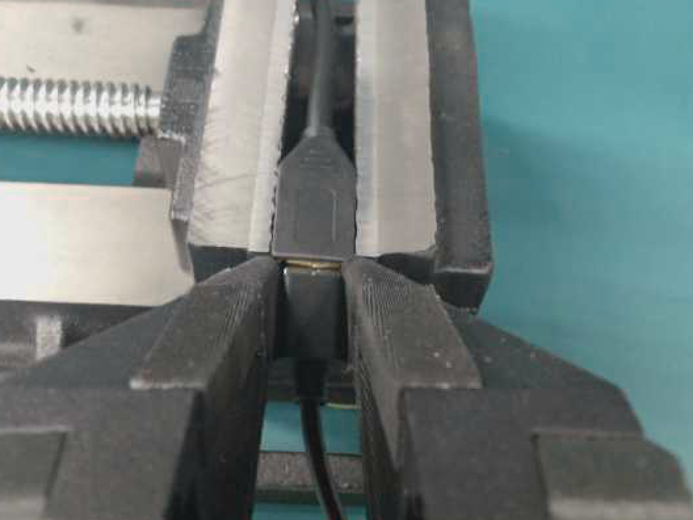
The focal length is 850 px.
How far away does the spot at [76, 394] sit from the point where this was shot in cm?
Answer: ~8.6 centimeters
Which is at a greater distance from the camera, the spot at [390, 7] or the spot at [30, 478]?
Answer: the spot at [390, 7]
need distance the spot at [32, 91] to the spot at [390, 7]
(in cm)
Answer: ~9.3 centimeters
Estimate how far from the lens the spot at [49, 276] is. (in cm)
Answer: ~19.1 centimeters
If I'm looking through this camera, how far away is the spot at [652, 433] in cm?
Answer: ~21.5 centimeters
